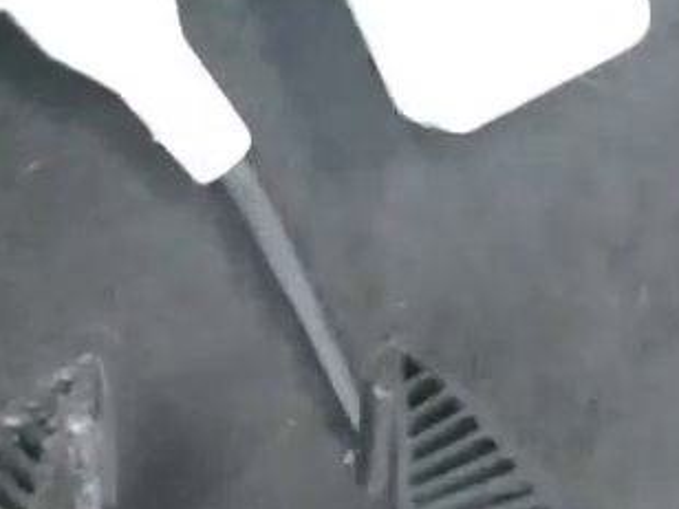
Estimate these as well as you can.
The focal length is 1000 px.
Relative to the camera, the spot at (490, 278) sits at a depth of 16cm.
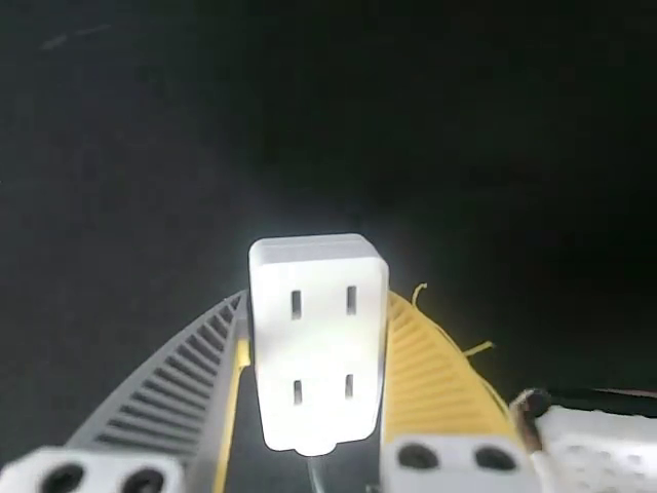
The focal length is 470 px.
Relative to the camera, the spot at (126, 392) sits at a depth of 9cm.
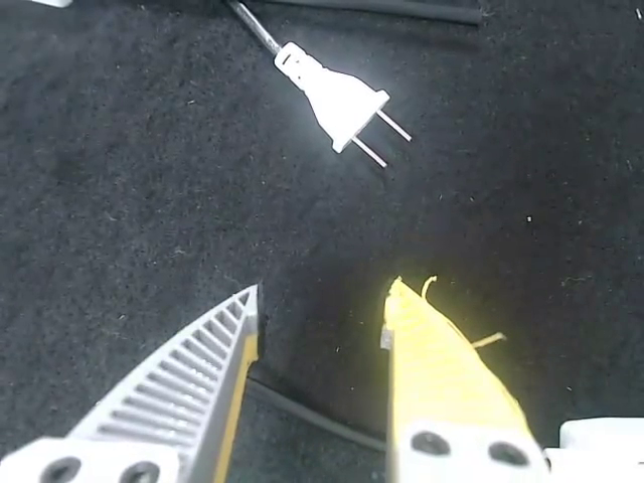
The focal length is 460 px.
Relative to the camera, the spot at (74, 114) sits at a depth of 17cm.
